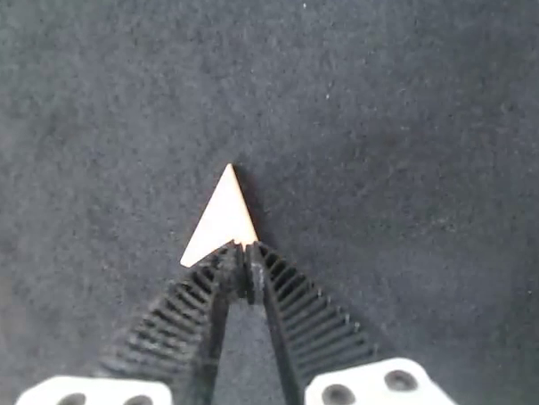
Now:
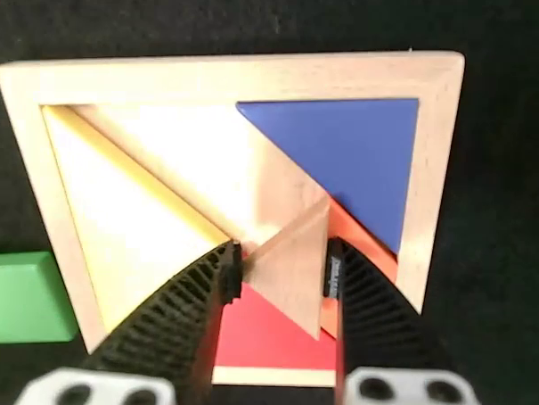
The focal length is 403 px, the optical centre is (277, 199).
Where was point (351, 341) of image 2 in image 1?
on the gripper
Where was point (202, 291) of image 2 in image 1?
on the gripper
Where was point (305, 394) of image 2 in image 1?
out of view
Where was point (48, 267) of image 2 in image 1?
out of view
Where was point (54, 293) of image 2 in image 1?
out of view
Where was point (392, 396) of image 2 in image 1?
on the gripper
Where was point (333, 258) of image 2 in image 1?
on the gripper
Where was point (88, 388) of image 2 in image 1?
on the gripper
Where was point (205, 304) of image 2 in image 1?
on the gripper
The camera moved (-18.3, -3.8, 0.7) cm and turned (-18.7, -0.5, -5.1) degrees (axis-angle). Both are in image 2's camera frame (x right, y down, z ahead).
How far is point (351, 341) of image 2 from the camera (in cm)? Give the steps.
Match in image 1: it moves with the camera, so can't triangulate
Depth by eye ≈ 8.8 cm
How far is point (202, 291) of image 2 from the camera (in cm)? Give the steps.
Match in image 1: it moves with the camera, so can't triangulate
Depth by eye ≈ 10.4 cm
